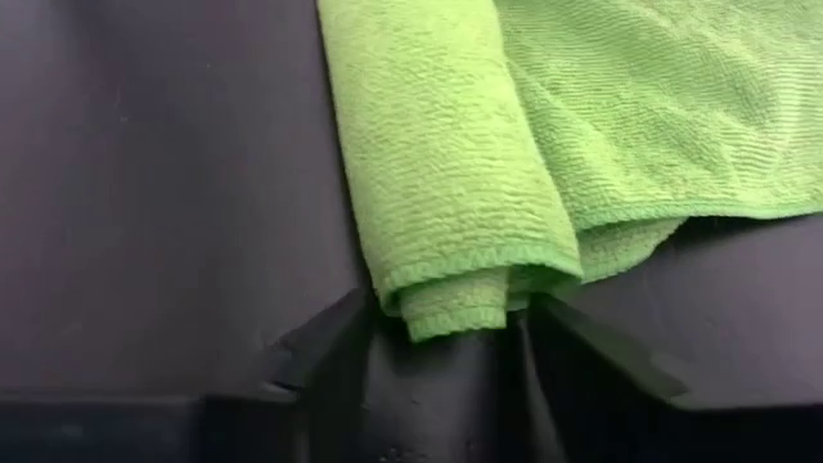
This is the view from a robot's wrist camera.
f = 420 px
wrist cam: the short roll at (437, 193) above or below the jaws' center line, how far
up 0.03 m
